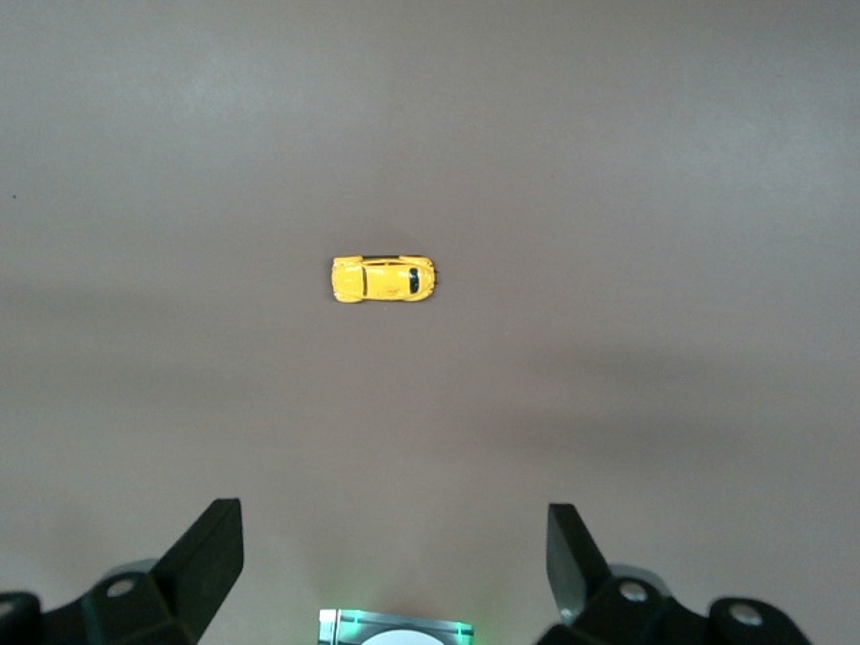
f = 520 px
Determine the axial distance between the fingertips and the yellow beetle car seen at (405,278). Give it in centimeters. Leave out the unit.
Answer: 36.5
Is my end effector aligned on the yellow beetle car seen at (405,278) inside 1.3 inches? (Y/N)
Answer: N
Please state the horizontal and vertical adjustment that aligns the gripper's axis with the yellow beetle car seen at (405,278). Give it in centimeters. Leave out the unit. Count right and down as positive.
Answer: [-1.4, -6.4]
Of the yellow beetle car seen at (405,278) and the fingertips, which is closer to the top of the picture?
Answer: the yellow beetle car seen at (405,278)
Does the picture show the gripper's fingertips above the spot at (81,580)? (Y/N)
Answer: Y
